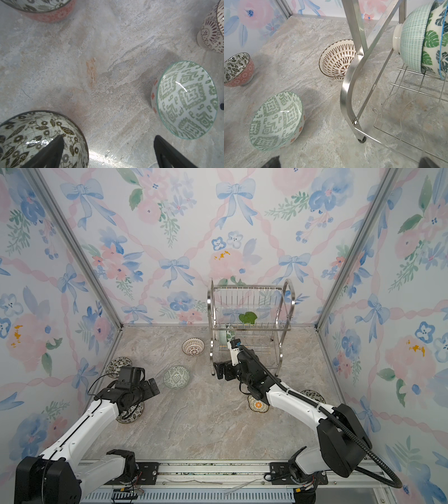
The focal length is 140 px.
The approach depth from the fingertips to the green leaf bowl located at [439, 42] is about 13.4 centimeters.
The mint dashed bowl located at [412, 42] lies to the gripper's right.
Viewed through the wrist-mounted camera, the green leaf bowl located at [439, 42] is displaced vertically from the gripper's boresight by 4.5 centimeters up.
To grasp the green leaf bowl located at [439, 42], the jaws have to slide right.
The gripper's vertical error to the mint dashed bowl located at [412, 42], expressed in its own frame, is 3.9 centimeters up.
